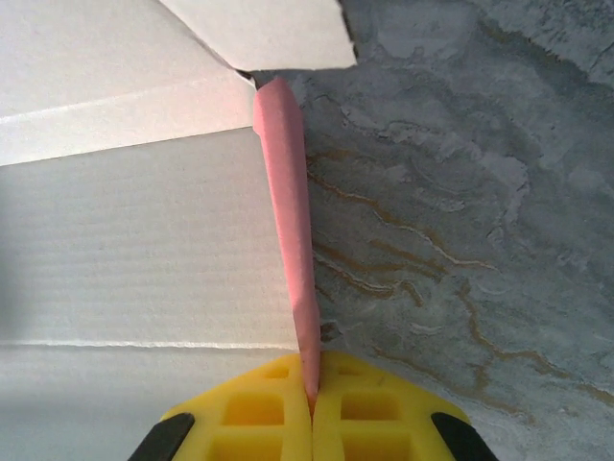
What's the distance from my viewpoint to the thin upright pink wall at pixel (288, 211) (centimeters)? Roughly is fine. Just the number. 7
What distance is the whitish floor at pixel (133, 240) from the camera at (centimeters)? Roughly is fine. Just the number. 11
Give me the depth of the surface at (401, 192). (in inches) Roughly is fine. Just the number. 4
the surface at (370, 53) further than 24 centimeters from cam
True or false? false
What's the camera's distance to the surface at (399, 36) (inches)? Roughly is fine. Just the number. 4
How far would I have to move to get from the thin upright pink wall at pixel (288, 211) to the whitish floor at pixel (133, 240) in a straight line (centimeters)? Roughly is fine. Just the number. 6
